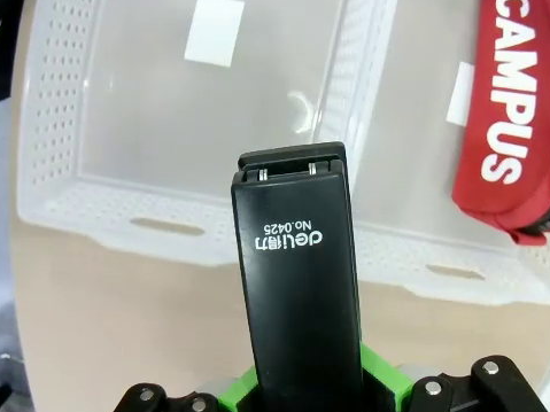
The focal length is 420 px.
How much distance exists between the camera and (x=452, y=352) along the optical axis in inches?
15.03

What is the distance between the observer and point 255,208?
0.099 meters

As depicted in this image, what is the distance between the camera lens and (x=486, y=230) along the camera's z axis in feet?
1.121

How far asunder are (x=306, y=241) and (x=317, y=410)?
0.166 ft

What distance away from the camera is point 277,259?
0.331 ft

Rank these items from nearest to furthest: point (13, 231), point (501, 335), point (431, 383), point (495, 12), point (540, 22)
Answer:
1. point (431, 383)
2. point (540, 22)
3. point (495, 12)
4. point (13, 231)
5. point (501, 335)

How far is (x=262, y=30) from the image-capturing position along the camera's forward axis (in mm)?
292

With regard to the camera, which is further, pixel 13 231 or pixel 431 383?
pixel 13 231

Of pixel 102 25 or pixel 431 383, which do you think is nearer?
pixel 431 383

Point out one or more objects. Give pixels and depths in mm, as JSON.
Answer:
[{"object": "pouch", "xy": [523, 102], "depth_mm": 260}, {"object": "black stapler", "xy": [299, 321], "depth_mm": 104}]

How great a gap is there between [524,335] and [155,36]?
458 millimetres

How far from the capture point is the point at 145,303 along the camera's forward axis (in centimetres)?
35.6

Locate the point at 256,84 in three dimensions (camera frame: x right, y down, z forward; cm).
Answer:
(-1.4, -9.1, 30.4)

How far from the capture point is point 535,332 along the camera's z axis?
38.1 centimetres

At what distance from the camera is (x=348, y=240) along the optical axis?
10.0 cm

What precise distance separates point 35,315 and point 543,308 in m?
0.528

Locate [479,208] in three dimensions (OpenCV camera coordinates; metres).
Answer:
(0.152, 0.001, 0.285)

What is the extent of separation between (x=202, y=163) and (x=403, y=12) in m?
0.196
